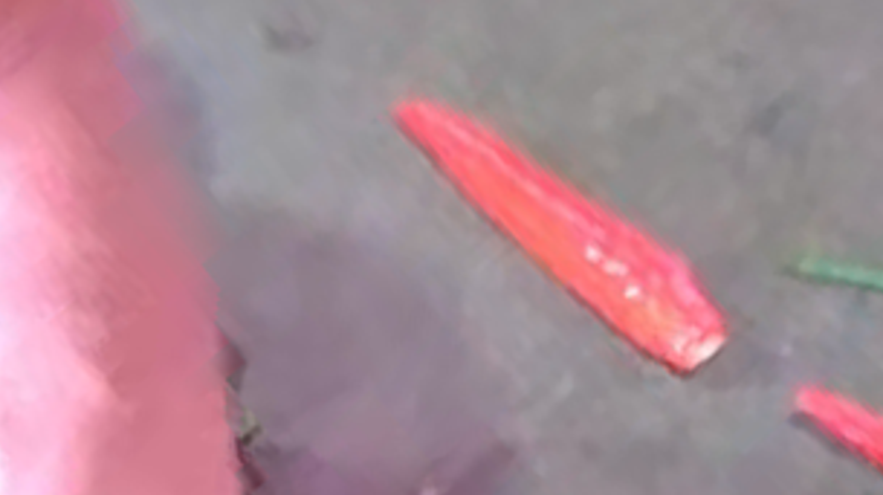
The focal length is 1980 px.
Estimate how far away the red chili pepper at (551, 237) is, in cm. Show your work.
Opposite edges: (407, 100), (715, 356)
Real size ≈ 11.4 cm
Size in pixels = √((715 - 407)² + (356 - 100)²) = 400 px
Depth = focal length · real size / size in pixels = 1980 · 11.4 / 400 = 56.4 cm
